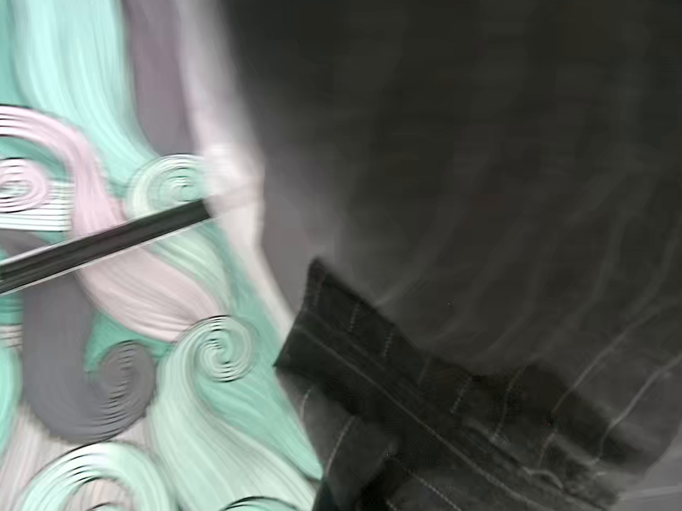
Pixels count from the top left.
Operator: Depth of the point at (x=228, y=460) from the viewer? Use cm.
Robot: 55.3
Operator: Depth of the point at (x=257, y=506) from the viewer? Use cm.
Robot: 53.5
Operator: Depth of the point at (x=91, y=35) from the viewer? Use cm.
Robot: 42.7
Operator: Depth of the point at (x=89, y=506) from the viewer? Use cm.
Robot: 49.1
Operator: Depth of the point at (x=32, y=191) from the viewer? Use cm.
Robot: 53.1
Operator: Depth of the point at (x=300, y=475) from the viewer? Use cm.
Robot: 56.4
